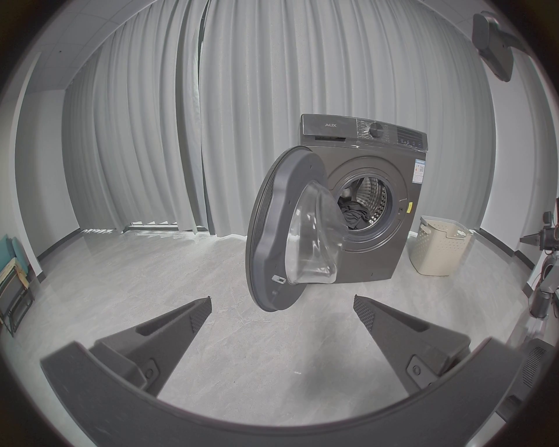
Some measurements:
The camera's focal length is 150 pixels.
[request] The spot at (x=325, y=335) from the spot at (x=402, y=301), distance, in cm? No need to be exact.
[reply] approximately 50 cm
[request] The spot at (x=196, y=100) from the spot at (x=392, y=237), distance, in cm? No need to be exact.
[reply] approximately 159 cm
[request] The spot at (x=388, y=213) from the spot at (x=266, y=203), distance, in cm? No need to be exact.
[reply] approximately 67 cm
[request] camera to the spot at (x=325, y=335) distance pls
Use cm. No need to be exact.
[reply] approximately 54 cm
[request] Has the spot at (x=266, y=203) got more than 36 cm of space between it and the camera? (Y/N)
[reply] N
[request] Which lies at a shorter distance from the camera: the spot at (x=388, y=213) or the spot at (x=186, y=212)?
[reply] the spot at (x=388, y=213)
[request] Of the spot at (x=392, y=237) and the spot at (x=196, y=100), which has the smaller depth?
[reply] the spot at (x=392, y=237)
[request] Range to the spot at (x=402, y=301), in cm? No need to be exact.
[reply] approximately 63 cm
